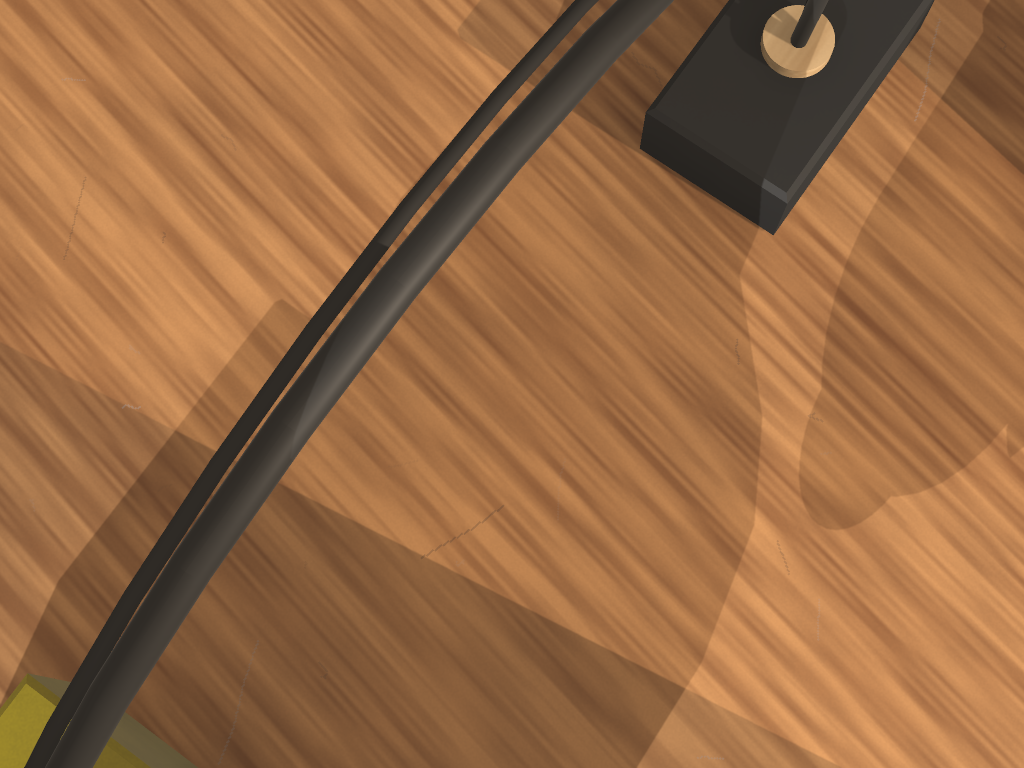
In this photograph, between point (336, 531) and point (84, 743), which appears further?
point (336, 531)

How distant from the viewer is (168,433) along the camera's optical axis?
498 millimetres

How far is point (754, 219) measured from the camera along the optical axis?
50.7 cm

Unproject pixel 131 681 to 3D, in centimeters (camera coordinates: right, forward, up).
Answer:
(-4.6, 19.0, -3.6)

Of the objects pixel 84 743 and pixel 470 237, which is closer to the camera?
pixel 84 743

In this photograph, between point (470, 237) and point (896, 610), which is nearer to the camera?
point (896, 610)

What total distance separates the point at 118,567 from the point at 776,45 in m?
0.259

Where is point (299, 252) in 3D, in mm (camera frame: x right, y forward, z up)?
(-69, 512, 43)

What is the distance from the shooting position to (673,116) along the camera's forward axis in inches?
19.12

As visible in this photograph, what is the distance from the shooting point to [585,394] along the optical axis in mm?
499

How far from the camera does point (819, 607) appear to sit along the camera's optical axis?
48.2 centimetres

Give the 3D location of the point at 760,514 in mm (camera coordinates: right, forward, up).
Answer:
(77, 489, -40)

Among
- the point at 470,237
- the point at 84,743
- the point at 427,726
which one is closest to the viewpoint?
the point at 84,743

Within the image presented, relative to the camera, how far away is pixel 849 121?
0.500m

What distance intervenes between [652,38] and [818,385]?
0.425ft

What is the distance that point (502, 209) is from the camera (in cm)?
51.4

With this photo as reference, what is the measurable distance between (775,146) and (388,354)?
5.39 inches

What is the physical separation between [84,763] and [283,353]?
1.027 ft

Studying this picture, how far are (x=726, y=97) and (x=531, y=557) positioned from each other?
0.505ft

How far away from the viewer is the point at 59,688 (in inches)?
16.95

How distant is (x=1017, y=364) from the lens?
19.65 inches

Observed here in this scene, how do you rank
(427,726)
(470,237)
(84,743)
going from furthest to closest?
1. (470,237)
2. (427,726)
3. (84,743)
